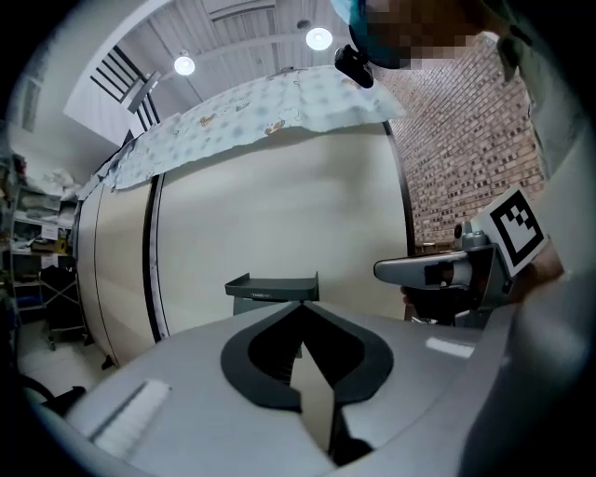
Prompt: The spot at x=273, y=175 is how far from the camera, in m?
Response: 0.358

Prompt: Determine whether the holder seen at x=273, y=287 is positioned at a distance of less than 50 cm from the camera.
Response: yes

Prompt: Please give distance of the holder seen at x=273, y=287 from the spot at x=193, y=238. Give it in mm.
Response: 354

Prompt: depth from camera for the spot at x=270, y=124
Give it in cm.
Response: 33.3

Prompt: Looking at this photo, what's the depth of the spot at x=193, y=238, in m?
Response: 0.400

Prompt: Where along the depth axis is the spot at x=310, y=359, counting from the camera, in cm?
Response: 31.4

